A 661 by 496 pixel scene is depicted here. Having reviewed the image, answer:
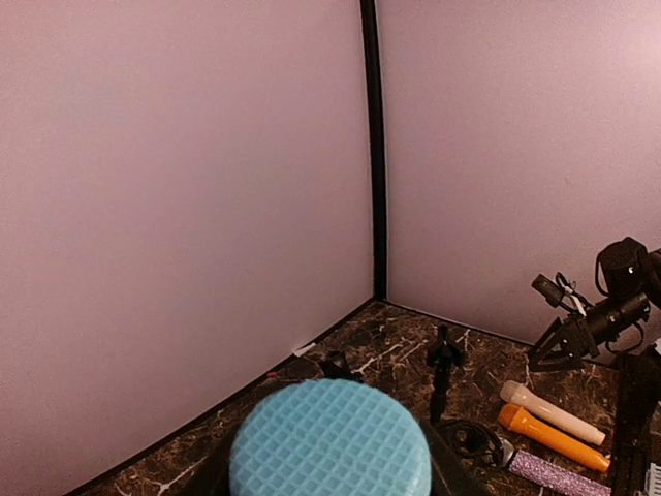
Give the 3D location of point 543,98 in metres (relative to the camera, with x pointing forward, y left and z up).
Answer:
(0.615, -0.480, 0.326)

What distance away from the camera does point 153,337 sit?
1.828 feet

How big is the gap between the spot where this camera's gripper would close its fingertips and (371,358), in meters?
0.728

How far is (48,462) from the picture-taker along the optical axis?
403mm

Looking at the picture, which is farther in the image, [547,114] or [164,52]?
[547,114]

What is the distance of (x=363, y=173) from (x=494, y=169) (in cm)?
34.5

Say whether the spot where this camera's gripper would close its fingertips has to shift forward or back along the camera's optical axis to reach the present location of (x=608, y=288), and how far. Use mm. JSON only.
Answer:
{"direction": "forward", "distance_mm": 283}

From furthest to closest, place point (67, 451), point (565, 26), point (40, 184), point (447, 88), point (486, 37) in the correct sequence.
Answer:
point (447, 88) > point (486, 37) > point (565, 26) > point (67, 451) > point (40, 184)

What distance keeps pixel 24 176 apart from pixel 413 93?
2.779 ft

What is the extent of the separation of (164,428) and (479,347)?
71.9cm

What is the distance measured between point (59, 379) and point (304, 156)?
648 mm

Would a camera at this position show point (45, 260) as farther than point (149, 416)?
No

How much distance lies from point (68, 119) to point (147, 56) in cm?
15.8

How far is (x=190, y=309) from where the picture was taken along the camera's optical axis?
2.001 ft

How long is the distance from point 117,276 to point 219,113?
1.074 feet

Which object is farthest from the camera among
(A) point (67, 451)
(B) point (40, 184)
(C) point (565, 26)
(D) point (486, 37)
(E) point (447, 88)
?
(E) point (447, 88)

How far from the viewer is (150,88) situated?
0.472 meters

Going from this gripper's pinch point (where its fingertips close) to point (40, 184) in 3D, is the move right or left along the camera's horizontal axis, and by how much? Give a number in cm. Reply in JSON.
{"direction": "left", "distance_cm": 39.1}

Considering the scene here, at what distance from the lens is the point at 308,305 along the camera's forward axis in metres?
0.860

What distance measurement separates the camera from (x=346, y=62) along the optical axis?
803 millimetres

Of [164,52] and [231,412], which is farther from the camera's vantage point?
[231,412]

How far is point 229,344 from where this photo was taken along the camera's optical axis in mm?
691

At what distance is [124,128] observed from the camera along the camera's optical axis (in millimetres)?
457

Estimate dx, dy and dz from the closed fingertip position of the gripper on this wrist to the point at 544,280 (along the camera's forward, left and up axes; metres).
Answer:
(0.354, -0.323, 0.009)

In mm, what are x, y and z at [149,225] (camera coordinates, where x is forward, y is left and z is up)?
(523, 277, 38)

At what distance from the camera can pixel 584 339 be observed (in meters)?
0.375

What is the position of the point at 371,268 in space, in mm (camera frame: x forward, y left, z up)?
(1051, -148, -55)
